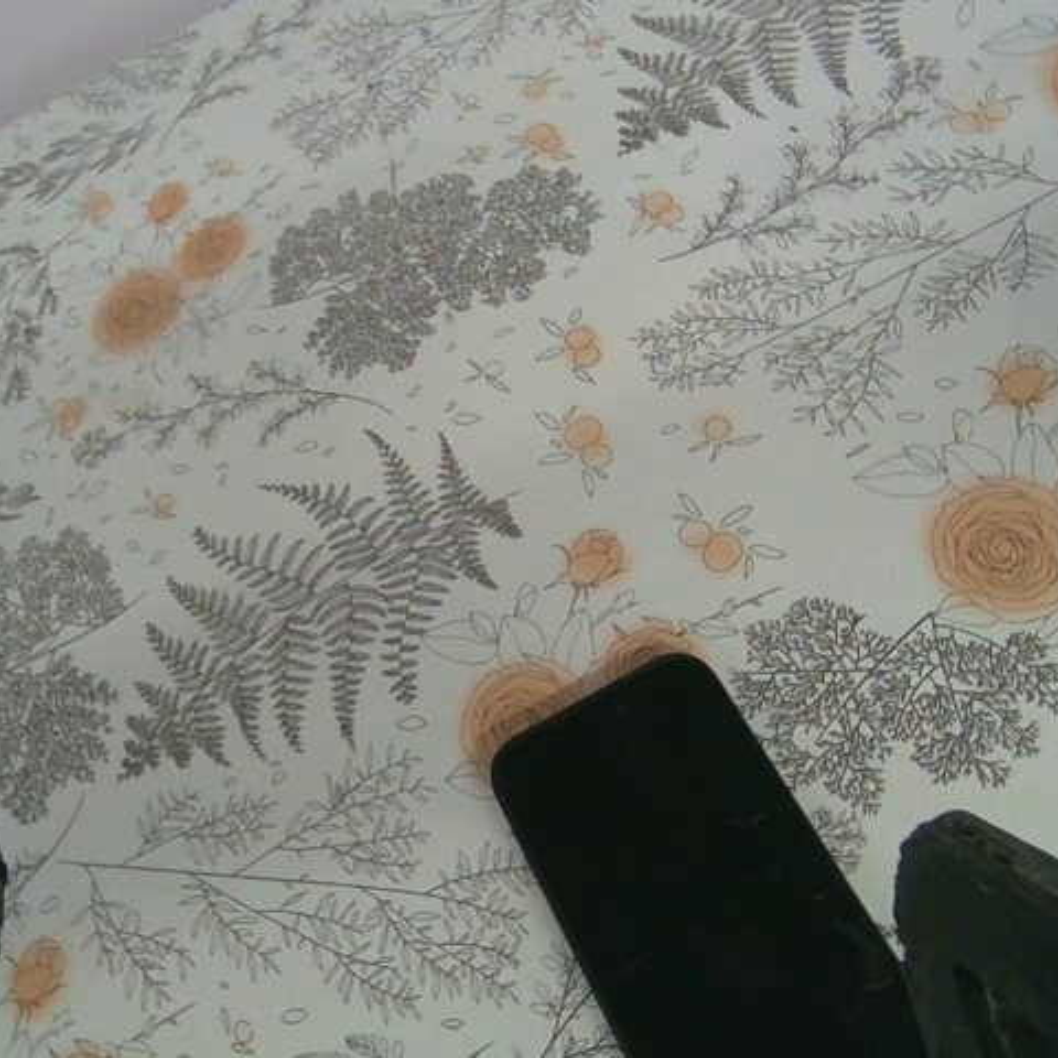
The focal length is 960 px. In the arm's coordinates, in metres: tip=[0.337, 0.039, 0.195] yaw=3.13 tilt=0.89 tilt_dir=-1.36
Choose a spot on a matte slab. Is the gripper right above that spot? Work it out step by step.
Matte slab: pixel (691, 860)
Where the gripper would land: (626, 921)
Offset right in the picture ≈ 0.018 m
Offset up in the picture ≈ 0.015 m
Picture right, in the arm's axes = (cos(yaw), sin(yaw)) = (cos(3.13), sin(3.13)) = (-1.000, 0.012)
Picture up, in the arm's axes = (-sin(yaw), cos(yaw)) = (-0.012, -1.000)
Move = offset right × picture right + offset up × picture up = 0.018 × (-1.000, 0.012) + 0.015 × (-0.012, -1.000) = (-0.018, -0.015) m
New position = tip + move = (0.337, 0.039) + (-0.018, -0.015) = (0.319, 0.024) m
Distance to move = √((-0.018)² + (-0.015)²) = 0.023 m
Lined up (within 0.02 m)? 0.023 ≥ 0.02, so no
